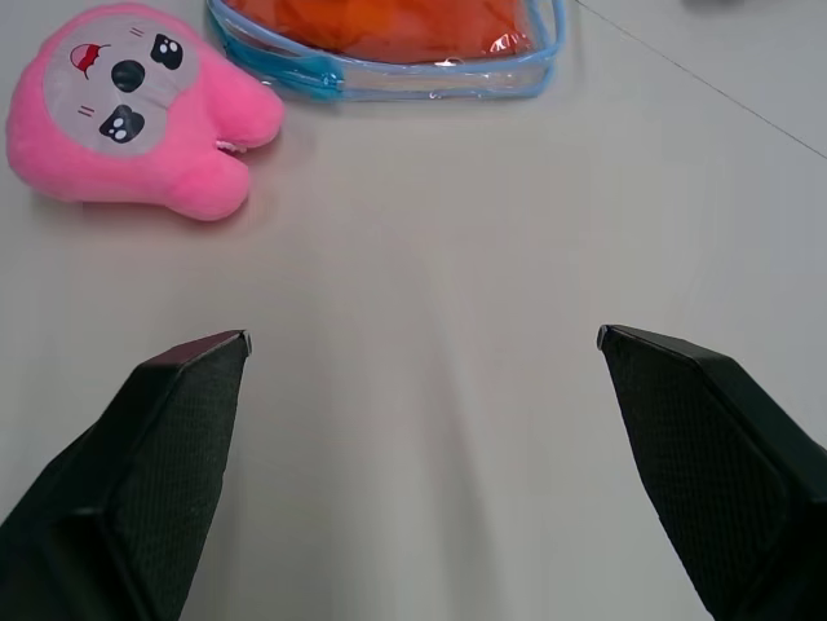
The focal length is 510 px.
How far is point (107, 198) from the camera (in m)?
0.19
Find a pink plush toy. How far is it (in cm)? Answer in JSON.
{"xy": [129, 105], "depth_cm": 18.1}
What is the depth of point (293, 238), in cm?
23.2
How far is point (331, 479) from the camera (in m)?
0.18
